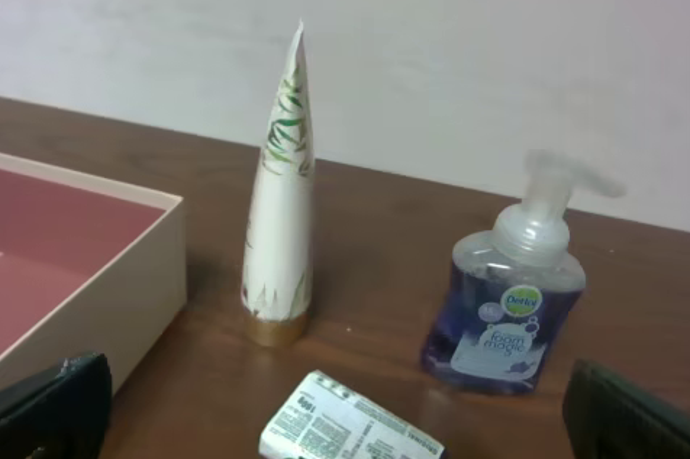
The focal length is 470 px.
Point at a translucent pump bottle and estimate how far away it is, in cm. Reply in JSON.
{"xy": [518, 275], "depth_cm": 26.7}
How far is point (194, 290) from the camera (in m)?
0.37
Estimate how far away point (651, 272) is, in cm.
48.6
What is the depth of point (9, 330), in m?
0.31
